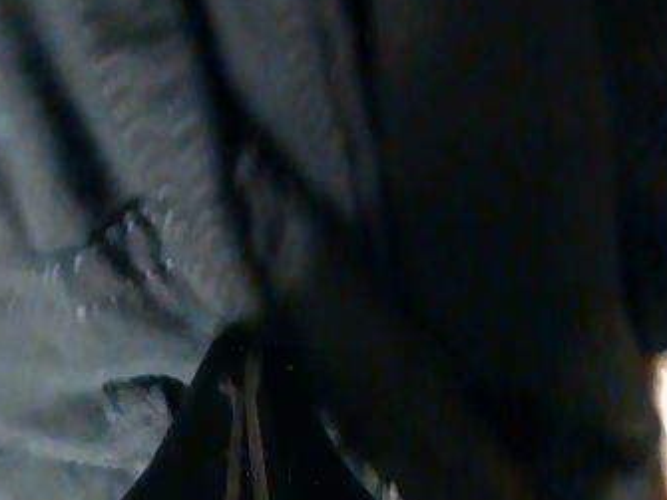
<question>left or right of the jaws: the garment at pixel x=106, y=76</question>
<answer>Left!</answer>
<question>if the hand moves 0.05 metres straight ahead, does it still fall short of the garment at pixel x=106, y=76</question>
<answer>No.</answer>
